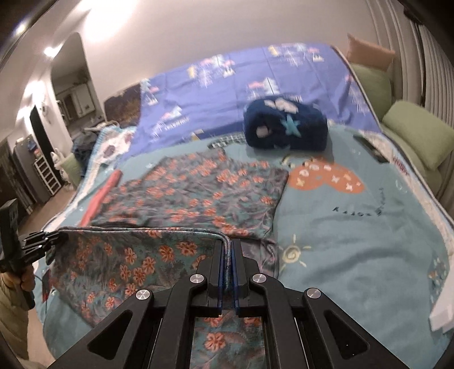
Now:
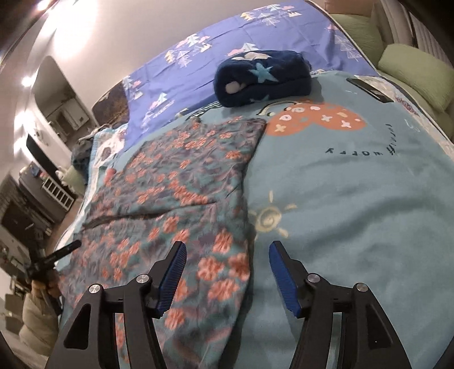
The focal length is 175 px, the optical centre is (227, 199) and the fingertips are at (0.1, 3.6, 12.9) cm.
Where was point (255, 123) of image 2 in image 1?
[281, 173]
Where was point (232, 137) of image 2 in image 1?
[264, 183]
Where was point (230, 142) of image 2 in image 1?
[263, 188]
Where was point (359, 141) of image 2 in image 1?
[357, 203]
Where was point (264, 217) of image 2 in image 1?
[289, 252]
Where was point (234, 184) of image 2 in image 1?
[269, 225]
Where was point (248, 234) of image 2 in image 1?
[277, 263]
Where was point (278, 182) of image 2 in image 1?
[299, 228]
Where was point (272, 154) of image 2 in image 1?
[295, 205]
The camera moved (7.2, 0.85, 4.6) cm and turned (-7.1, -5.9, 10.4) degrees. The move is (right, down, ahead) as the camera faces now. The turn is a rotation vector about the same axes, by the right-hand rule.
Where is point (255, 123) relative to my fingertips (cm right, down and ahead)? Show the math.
Same point in image 1: (281, 173)
Lens distortion: small
Corrected for the turn = (281, 173) rotated by (7.1, 5.9, -10.4) degrees = (295, 137)
Shift in x = 295 - 255 = 40 px
Pixels from centre = 295 - 227 = 68 px
Depth = (focal length * move right - pixels from centre * move ahead) / shift = (175 * 7.2 - 68 * 4.6) / 40 = (1260 - 312.8) / 40 = 947.2 / 40 = 23.7 cm
Right of the camera: about 4.1 cm
Down from the camera: about -11.2 cm
Offset = (right, down, depth) - fingertips = (4.1, -11.2, 23.7) - (0.1, 3.6, 12.9) = (4.0, -14.8, 10.8) cm
Would the fingertips close on that exact spot? no
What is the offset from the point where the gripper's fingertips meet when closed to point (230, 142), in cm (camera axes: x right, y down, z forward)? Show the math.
Same point in image 1: (263, 188)
Lens distortion: small
Corrected for the turn = (263, 188) rotated by (7.1, 5.9, -10.4) degrees = (278, 157)
Shift in x = 278 - 230 = 48 px
Pixels from centre = 278 - 227 = 51 px
Depth = (focal length * move right - pixels from centre * move ahead) / shift = (175 * 7.2 - 51 * 4.6) / 48 = (1260 - 234.6) / 48 = 1025.4 / 48 = 21.4 cm
Right of the camera: about 0.3 cm
Down from the camera: about -7.3 cm
Offset = (right, down, depth) - fingertips = (0.3, -7.3, 21.4) - (0.1, 3.6, 12.9) = (0.2, -10.9, 8.5) cm
Would the fingertips close on that exact spot? no
